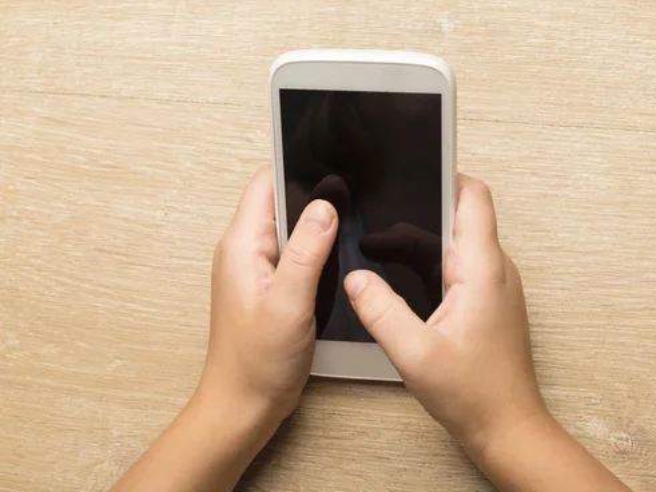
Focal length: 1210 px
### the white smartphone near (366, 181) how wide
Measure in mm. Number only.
73

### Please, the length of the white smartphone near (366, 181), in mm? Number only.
133

